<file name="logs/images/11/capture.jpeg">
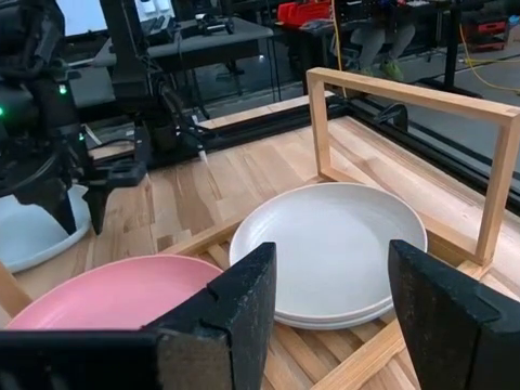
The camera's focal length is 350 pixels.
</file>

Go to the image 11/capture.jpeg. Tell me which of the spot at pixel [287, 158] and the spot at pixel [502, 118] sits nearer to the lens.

The spot at pixel [502, 118] is nearer.

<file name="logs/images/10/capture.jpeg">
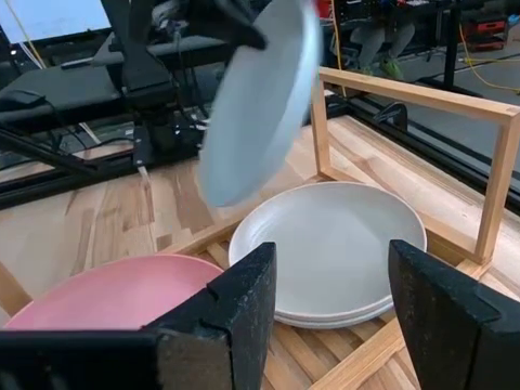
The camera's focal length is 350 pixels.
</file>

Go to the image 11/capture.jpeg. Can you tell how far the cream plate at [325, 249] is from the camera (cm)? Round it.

Its depth is about 38 cm.

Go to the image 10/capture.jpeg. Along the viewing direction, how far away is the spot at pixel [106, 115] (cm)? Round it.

The camera is 90 cm from the spot at pixel [106, 115].

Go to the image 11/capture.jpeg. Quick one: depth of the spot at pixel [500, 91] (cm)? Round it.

271 cm from the camera.

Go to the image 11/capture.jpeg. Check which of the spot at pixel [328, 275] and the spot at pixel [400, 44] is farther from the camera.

The spot at pixel [400, 44] is farther.

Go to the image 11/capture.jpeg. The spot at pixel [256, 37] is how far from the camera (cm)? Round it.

Looks like 94 cm.

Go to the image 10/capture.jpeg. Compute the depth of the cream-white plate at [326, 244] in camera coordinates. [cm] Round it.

Approximately 39 cm.

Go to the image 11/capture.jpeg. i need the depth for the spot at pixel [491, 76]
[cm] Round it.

Roughly 302 cm.

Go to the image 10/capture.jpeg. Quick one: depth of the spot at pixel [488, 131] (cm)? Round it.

Roughly 225 cm from the viewpoint.

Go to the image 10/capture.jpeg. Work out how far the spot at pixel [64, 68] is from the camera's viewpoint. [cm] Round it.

Close to 122 cm.

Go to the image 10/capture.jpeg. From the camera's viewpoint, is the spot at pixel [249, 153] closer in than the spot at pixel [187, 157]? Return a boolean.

True

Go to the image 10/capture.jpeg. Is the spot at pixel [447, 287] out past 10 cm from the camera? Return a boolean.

False

